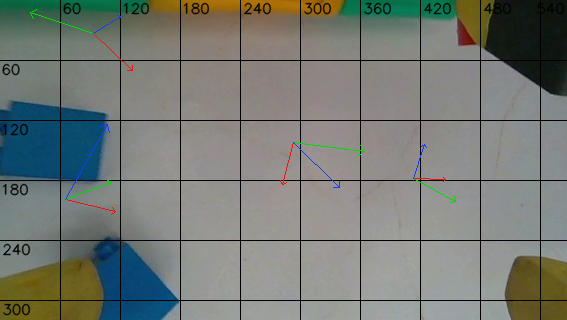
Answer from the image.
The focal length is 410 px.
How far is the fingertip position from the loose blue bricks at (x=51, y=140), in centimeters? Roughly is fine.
About 14 cm.
